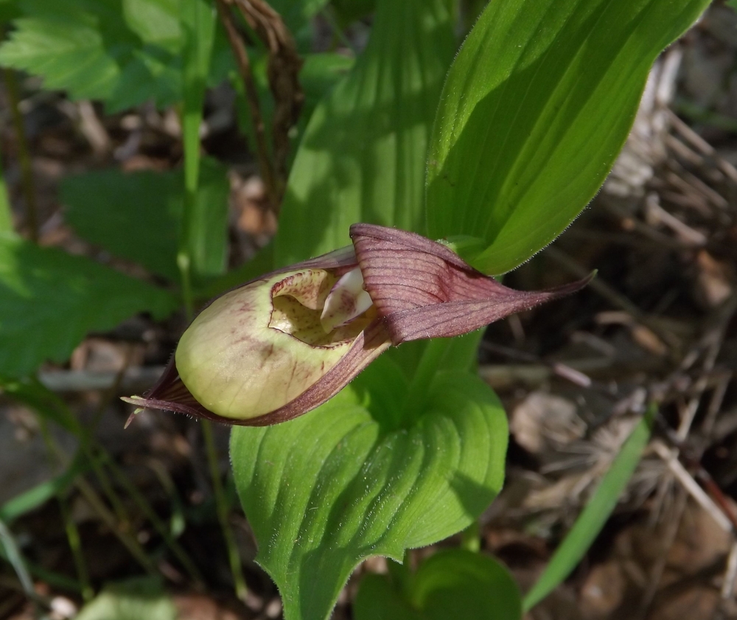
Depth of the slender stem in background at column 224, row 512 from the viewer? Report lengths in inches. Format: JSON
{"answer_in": 10.7}
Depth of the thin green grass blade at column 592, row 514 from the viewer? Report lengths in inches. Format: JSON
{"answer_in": 9.5}
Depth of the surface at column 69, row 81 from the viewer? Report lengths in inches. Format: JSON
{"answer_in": 9.8}
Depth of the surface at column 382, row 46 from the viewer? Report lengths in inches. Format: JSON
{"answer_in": 9.5}
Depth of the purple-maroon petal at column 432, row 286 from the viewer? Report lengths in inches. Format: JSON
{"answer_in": 7.4}
